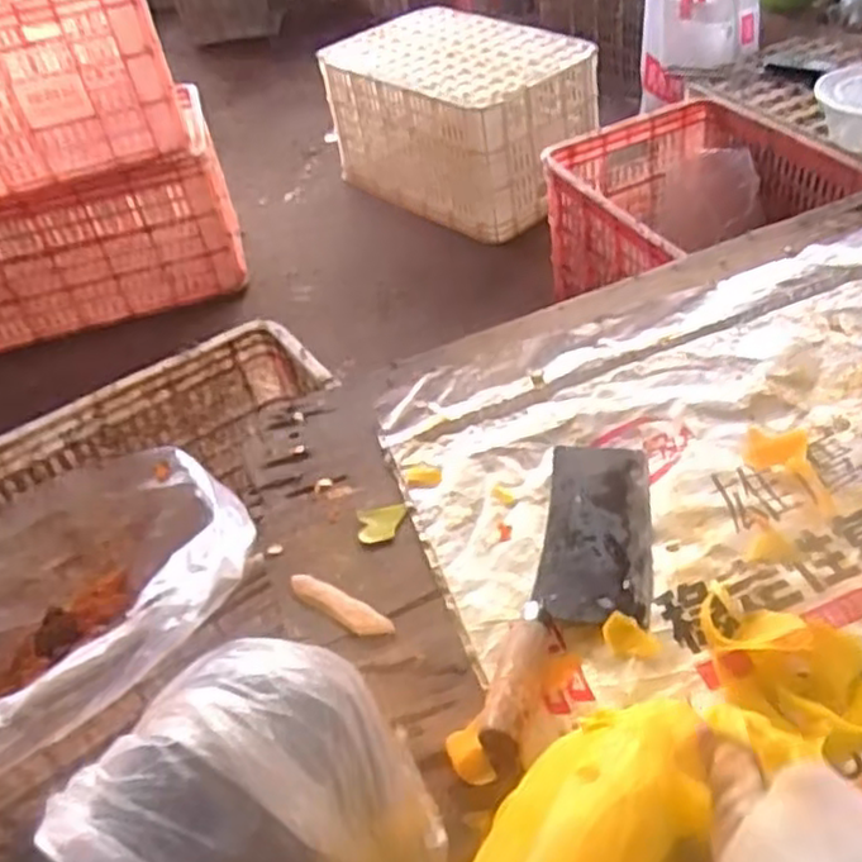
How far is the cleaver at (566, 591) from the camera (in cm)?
60.9
